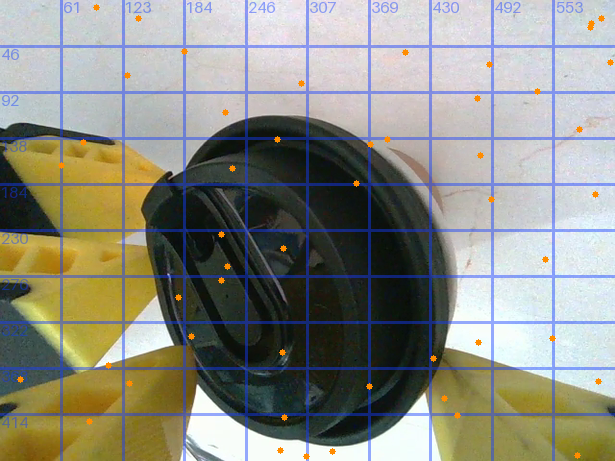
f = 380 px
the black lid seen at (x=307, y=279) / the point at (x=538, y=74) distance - 13.7 centimetres
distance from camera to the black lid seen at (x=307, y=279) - 8.4 centimetres
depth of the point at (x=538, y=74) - 15.1 centimetres
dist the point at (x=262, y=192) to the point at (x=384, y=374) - 4.9 centimetres
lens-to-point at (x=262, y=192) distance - 8.5 centimetres
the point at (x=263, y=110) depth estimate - 20.2 centimetres
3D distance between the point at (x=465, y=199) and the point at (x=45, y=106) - 28.5 centimetres
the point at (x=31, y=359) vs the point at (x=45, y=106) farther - The point at (x=45, y=106)
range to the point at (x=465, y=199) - 17.4 centimetres
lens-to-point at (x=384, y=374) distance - 8.4 centimetres
